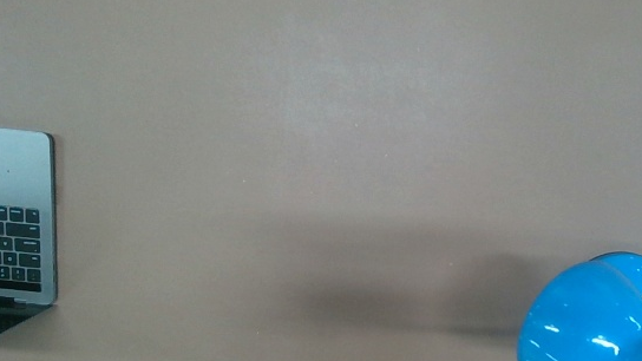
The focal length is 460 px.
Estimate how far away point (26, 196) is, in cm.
53.7
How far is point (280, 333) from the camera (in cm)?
57.4
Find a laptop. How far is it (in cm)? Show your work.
Location: (20, 156)
Endpoints: (22, 130), (22, 321)
Span in the image = 321 - 130 = 191 px
Real span ≈ 22.8 cm
Distance from the camera = focal length · real span / span in the image = 460 · 22.8 / 191 = 54.9 cm
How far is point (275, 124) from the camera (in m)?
0.53
